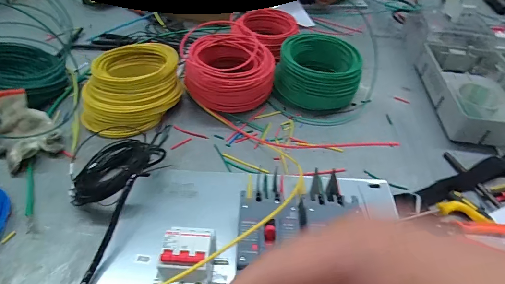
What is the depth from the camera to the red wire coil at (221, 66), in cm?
64.6
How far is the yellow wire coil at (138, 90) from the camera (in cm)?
61.0
